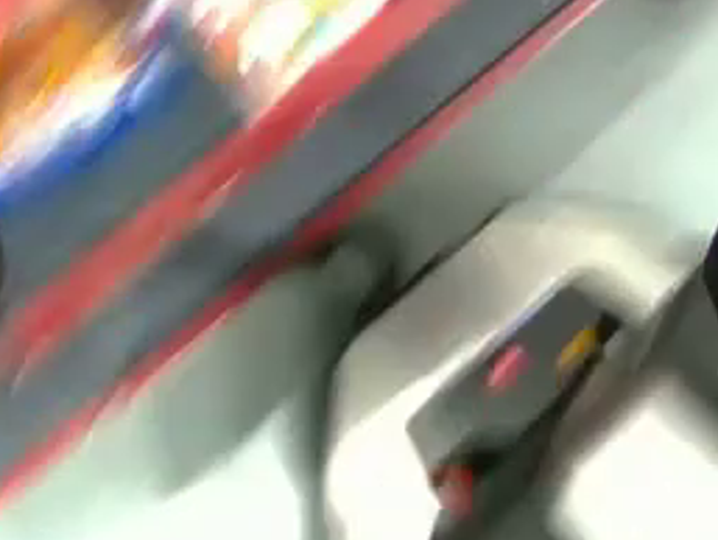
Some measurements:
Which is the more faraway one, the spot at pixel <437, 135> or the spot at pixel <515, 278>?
spot at pixel <437, 135>
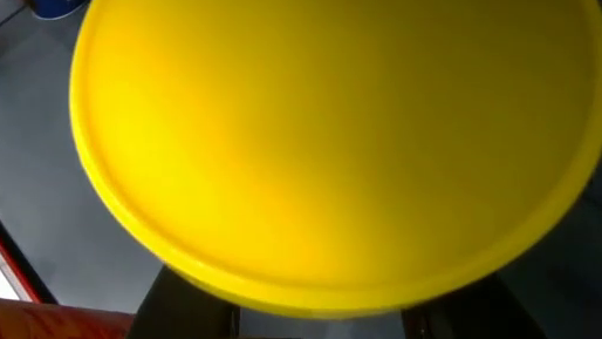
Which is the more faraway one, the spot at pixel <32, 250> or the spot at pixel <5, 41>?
spot at pixel <5, 41>
